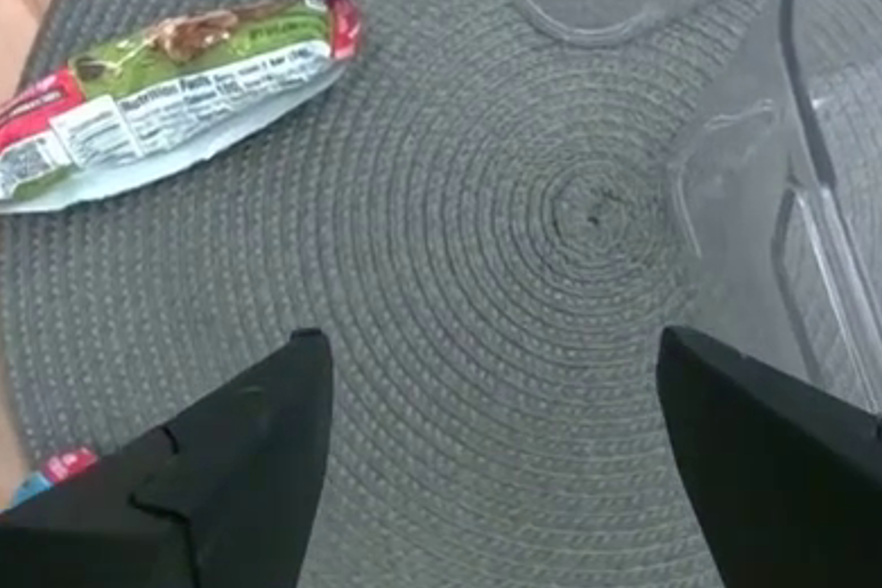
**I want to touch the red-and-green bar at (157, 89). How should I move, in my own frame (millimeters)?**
To land the fingertips on the red-and-green bar at (157, 89), translate the gripper 96 millimeters left, 23 millimeters up and 122 millimeters forward.

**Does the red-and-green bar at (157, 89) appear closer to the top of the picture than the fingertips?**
Yes.

